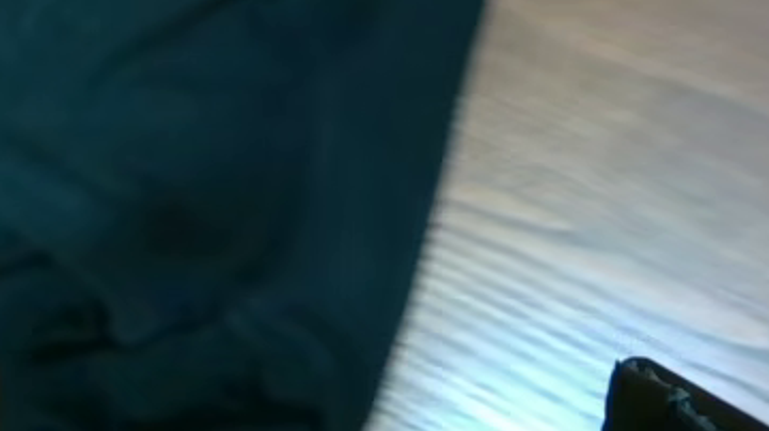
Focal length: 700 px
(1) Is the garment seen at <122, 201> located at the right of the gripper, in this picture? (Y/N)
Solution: N
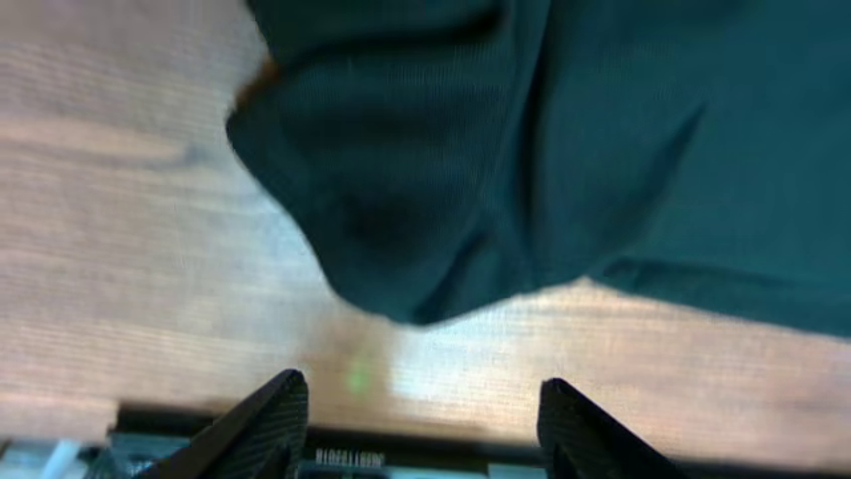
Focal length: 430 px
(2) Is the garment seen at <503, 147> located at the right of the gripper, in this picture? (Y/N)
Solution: Y
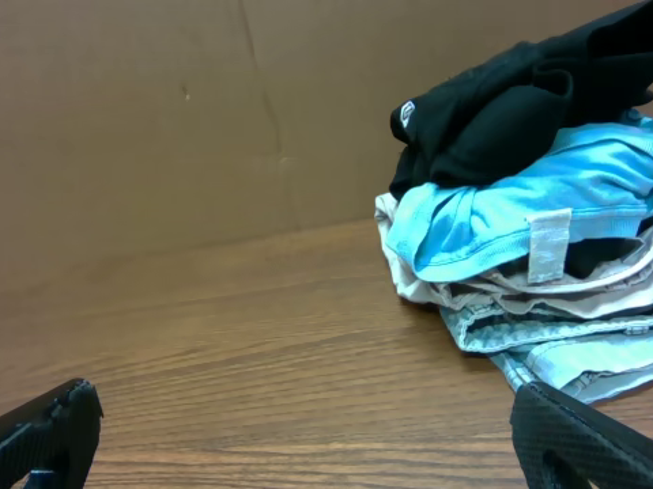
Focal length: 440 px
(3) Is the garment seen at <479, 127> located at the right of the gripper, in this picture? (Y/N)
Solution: Y
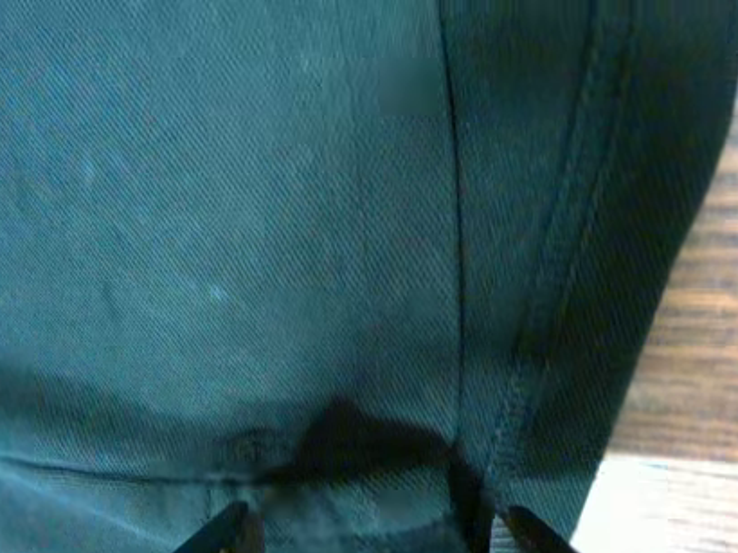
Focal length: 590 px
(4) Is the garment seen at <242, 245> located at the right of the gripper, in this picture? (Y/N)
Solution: N
